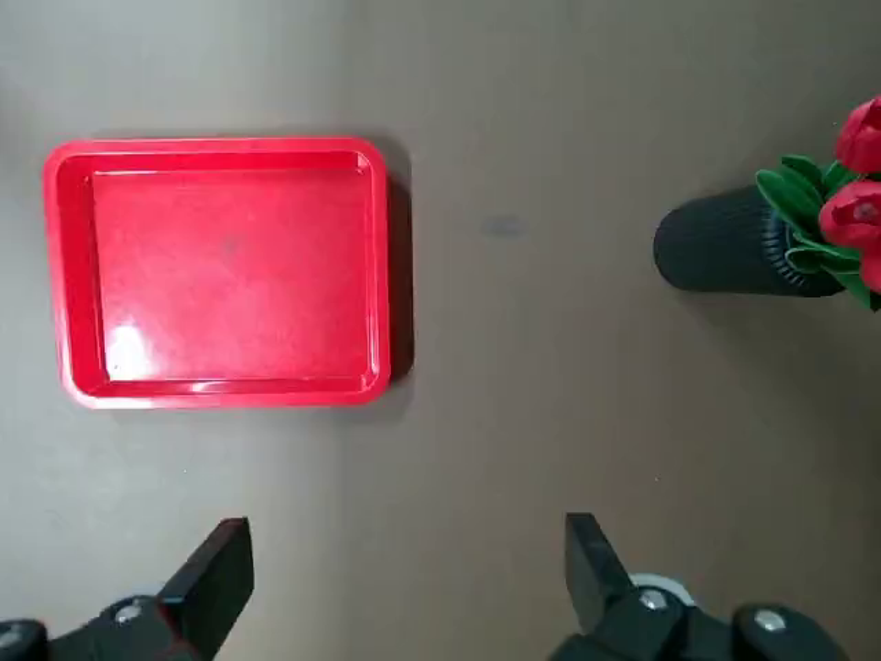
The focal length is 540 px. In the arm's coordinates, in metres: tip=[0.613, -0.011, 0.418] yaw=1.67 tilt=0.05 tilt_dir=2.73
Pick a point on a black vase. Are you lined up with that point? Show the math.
Black vase: at (723, 241)
Going straight down, the gripper lands at: (427, 354)
Error right in the picture ~ 0.245 m
Error up in the picture ~ 0.105 m
Picture right, in the arm's axes = (cos(yaw), sin(yaw)) = (cos(1.67), sin(1.67)) = (-0.099, 0.995)
Picture up, in the arm's axes = (-sin(yaw), cos(yaw)) = (-0.995, -0.099)
Move = error right * picture right + error up * picture up = 0.245 * (-0.099, 0.995) + 0.105 * (-0.995, -0.099) = (-0.129, 0.233) m
New position = tip + move = (0.613, -0.011) + (-0.129, 0.233) = (0.484, 0.222) m
Distance to move = sqrt((-0.129)**2 + 0.233**2) = 0.266 m
Lined up (within 0.02 m)? 0.266 >= 0.02, so no
